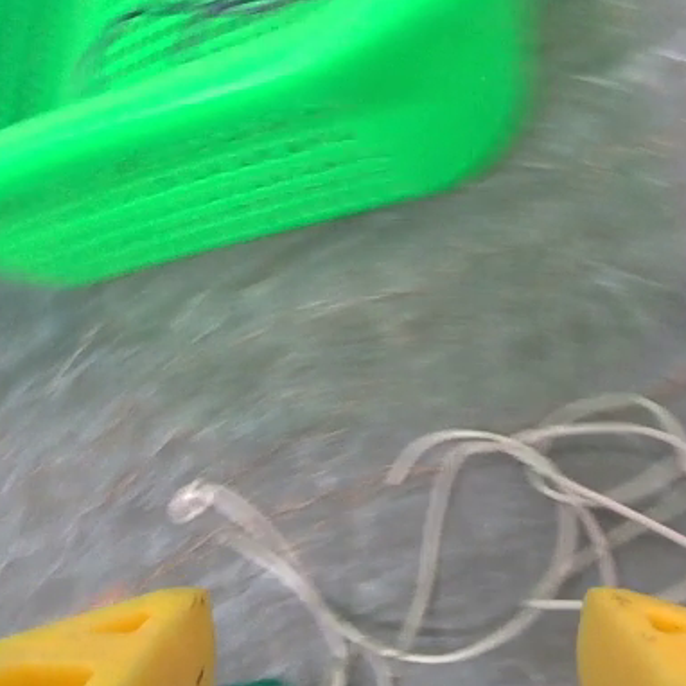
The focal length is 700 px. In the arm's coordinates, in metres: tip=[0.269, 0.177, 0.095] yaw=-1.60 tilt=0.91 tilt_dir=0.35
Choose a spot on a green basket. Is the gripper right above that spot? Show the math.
Green basket: at (105, 58)
Where the gripper would land: (548, 622)
Error right in the image ≈ -0.171 m
Error up in the image ≈ 0.227 m
Image right, in the arm's axes = (cos(yaw), sin(yaw)) = (cos(-1.60), sin(-1.60)) = (-0.029, -1.000)
Image up, in the arm's axes = (-sin(yaw), cos(yaw)) = (1.000, -0.029)
Move = error right × image right + error up × image up = -0.171 × (-0.029, -1.000) + 0.227 × (1.000, -0.029) = (0.232, 0.164) m
Goal = tip + move = (0.269, 0.177) + (0.232, 0.164) = (0.501, 0.341) m
Length of the move = √(0.232² + 0.164²) = 0.284 m
Lined up (within 0.02 m)? 0.284 ≥ 0.02, so no
